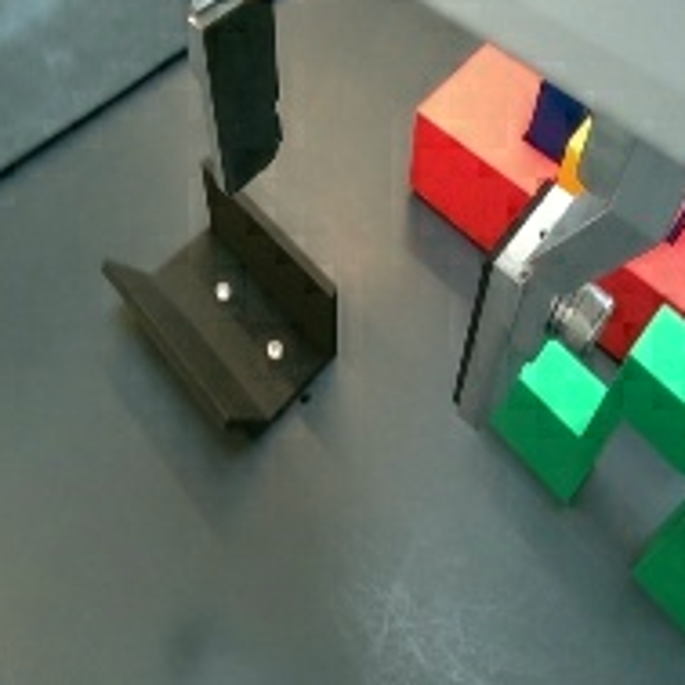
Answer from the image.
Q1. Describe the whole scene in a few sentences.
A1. A dark, open-ended channel-shaped holder with two shiny screws sits on a grey surface between the gripper's fingers. Red and green blocky shapes are on the right, partly hidden by a metal finger, with small bits of dark blue and yellow near the red one. The lower left of the surface is bare.

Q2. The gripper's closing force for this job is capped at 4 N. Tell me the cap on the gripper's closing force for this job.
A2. The closing force is capped at 4 N.

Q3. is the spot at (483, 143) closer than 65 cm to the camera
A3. yes

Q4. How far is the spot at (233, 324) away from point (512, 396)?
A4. roughly 17.4 cm

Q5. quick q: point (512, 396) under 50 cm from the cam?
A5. yes

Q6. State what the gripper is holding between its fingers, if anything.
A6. Nothing; it looks empty.

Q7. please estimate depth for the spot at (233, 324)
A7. I'd estimate 36.3 cm.

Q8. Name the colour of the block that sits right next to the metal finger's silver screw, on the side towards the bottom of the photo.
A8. Green.

